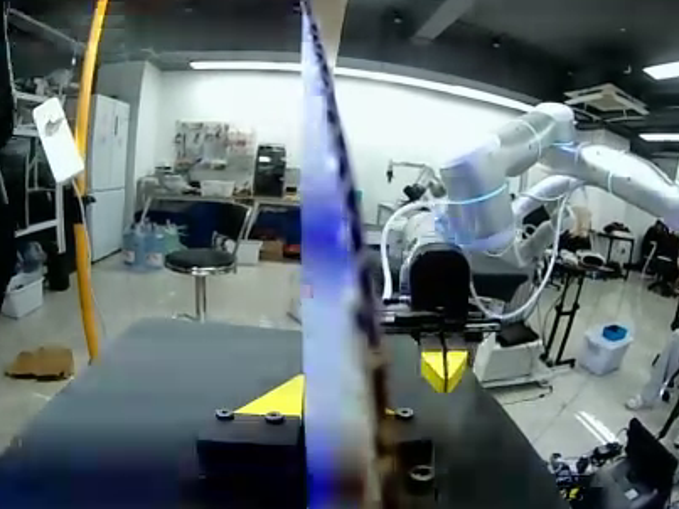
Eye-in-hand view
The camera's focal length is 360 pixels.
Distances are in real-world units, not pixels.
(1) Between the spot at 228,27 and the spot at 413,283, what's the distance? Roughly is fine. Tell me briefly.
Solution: The distance is about 16 feet.
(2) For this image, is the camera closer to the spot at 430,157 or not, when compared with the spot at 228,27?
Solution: no
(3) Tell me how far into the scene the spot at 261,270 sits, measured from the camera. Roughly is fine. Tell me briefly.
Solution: Roughly 13 feet.
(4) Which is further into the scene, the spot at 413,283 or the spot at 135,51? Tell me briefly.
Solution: That would be the spot at 135,51.
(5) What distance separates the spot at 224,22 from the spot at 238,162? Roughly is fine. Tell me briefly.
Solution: Roughly 6 feet.
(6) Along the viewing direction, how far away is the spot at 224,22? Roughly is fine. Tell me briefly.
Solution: It's about 12 feet away.
